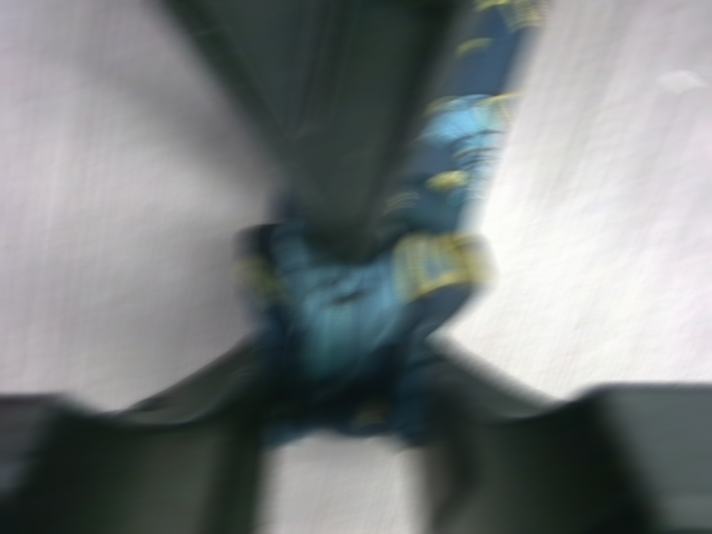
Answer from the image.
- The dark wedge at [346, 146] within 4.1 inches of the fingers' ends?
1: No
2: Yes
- 2
